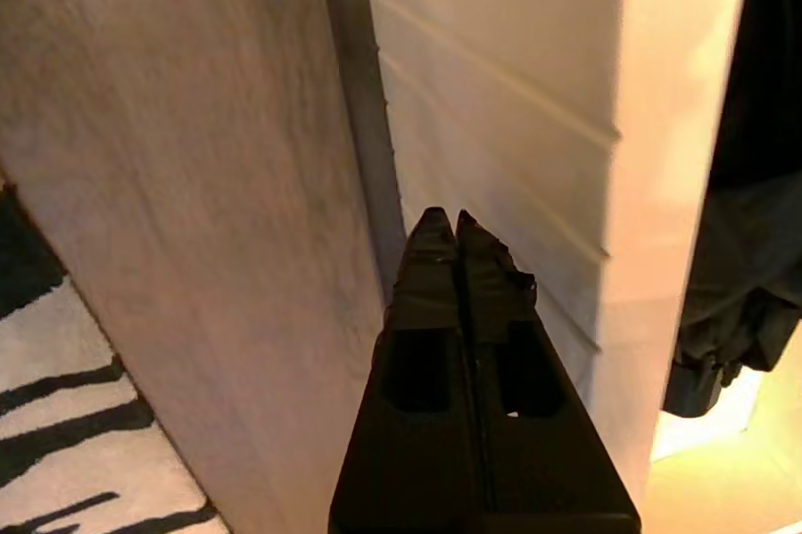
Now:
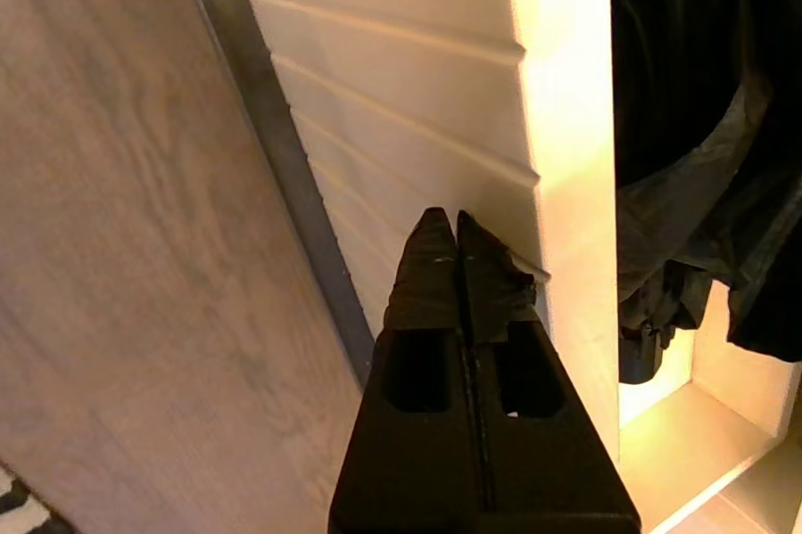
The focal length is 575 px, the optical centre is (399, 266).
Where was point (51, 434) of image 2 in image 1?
[154, 321]
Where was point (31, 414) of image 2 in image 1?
[142, 299]
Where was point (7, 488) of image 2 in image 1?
[108, 361]
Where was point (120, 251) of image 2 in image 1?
[253, 163]
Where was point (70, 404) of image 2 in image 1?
[177, 297]
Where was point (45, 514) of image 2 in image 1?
[132, 394]
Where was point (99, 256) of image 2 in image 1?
[233, 163]
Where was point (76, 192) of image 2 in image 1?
[227, 96]
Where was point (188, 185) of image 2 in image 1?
[328, 112]
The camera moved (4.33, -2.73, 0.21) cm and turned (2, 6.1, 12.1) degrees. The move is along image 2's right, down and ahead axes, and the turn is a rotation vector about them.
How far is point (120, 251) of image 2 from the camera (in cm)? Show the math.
In image 1: (253, 163)
Lens distortion: small
Corrected for the turn = (253, 163) rotated by (-2, -6.1, -12.1) degrees = (170, 221)
Disparity in x = 170 - 120 = 50 px
Pixels from centre = 170 - 399 = -229 px
Depth = (focal length * move right - pixels from centre * move ahead) / disparity = (575 * 4.33 - (-229) * 0.21) / 50 = (2489.75 - (-48.09)) / 50 = 2537.84 / 50 = 50.8 cm
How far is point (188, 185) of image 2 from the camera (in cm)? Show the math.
In image 1: (328, 112)
Lens distortion: small
Corrected for the turn = (328, 112) rotated by (-2, -6.1, -12.1) degrees = (237, 155)
Disparity in x = 237 - 188 = 49 px
Pixels from centre = 237 - 399 = -162 px
Depth = (focal length * move right - pixels from centre * move ahead) / disparity = (575 * 4.33 - (-162) * 0.21) / 49 = (2489.75 - (-34.02)) / 49 = 2523.77 / 49 = 51.5 cm
